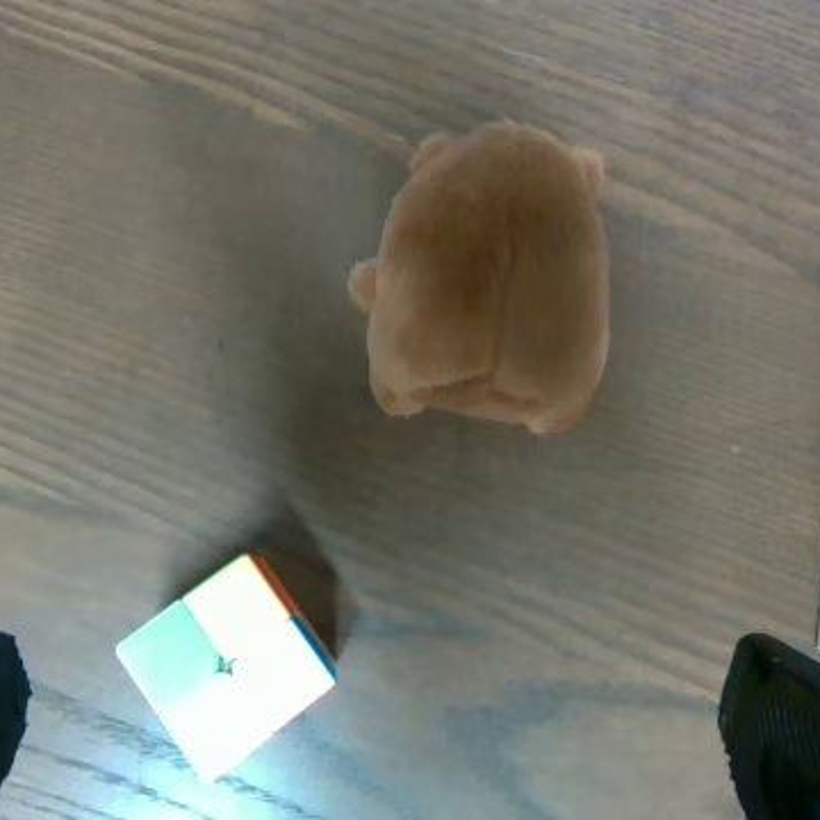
<question>Which side of the plush, left or right from the camera's view, can a gripper come in from sideways with no risk of bumping the small multicoloured cube seen at (228,661)?</question>
<answer>right</answer>
<question>Sweeping across the image from its right edge, which of the small multicoloured cube seen at (228,661) or the plush would the gripper draw level with first?</question>
<answer>the plush</answer>
<question>With pixel rows counted downward from the top edge, which has the larger row number, the small multicoloured cube seen at (228,661) or the plush?</question>
<answer>the small multicoloured cube</answer>
<question>If objects in the photo were listed from top to bottom, which of the small multicoloured cube seen at (228,661) or the plush would come earlier?</question>
<answer>the plush</answer>
